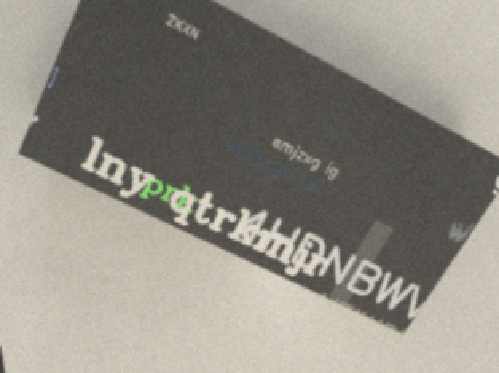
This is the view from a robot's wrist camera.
<question>Along the gripper's forward direction, how far do the fingertips have left to the box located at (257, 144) (inches)? No need to be exact.</question>
<answer>~2 inches</answer>
<question>you need to point at the box - up or down in your camera picture?</question>
<answer>Up</answer>
